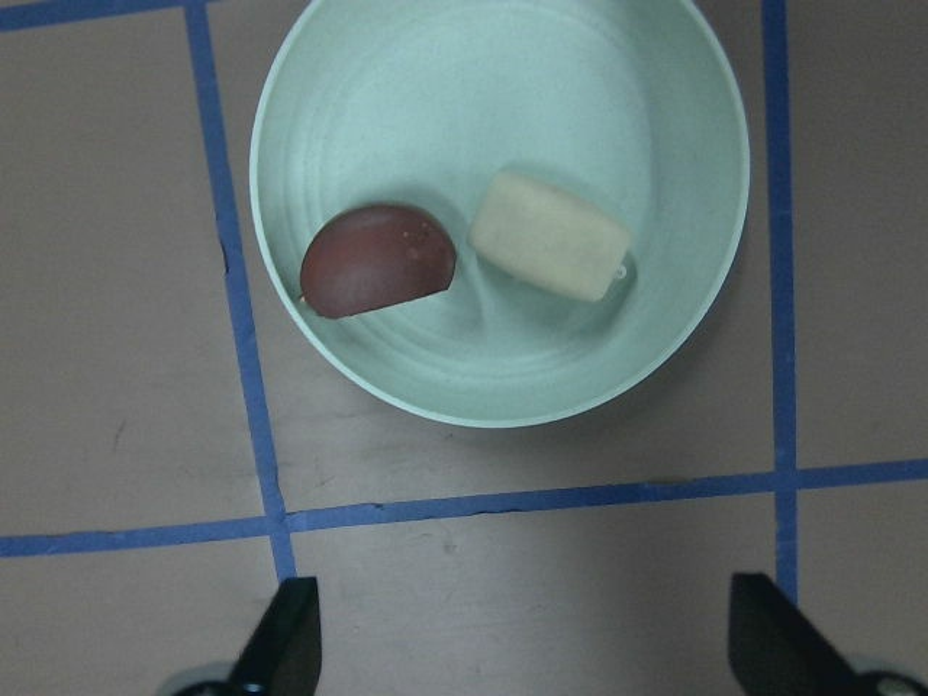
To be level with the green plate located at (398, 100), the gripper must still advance 139 millimeters.
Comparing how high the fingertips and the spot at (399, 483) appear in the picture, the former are lower.
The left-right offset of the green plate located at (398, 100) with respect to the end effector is 42 millimeters left.
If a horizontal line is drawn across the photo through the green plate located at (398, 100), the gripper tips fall below it.
